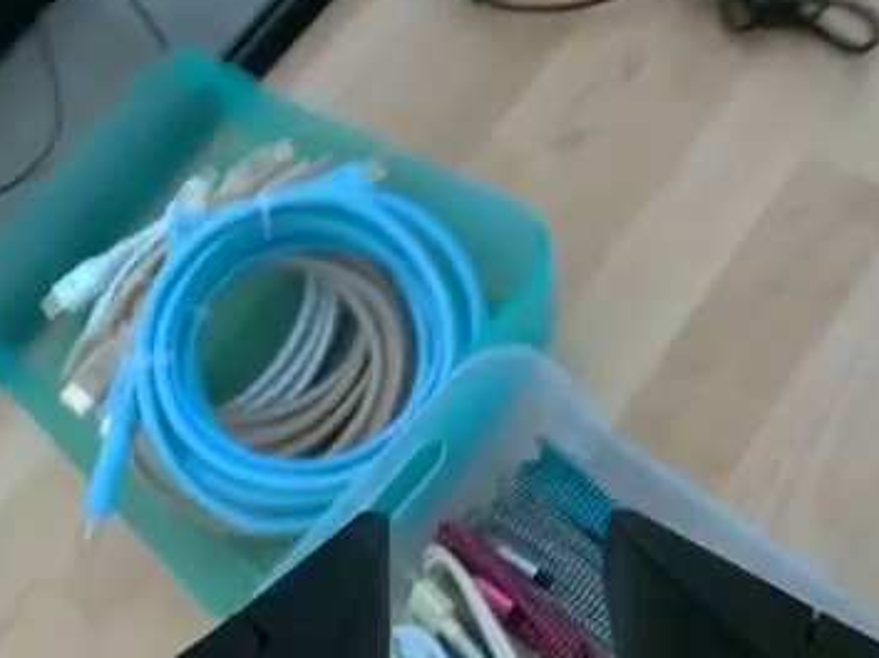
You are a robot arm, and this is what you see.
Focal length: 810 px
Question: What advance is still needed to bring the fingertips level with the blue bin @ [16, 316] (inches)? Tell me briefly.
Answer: Something like 12.6 in.

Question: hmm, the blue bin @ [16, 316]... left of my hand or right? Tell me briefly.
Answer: The answer is left.

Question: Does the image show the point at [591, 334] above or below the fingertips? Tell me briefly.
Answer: The point at [591, 334] appears above the fingertips in the image.

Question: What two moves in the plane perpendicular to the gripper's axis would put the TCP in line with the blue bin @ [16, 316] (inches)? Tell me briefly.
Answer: Shift 8.9 in to the left and 2.0 in down.

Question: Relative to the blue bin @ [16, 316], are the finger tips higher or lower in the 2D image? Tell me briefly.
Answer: In the 2D image, the finger tips appear lower than the blue bin @ [16, 316].

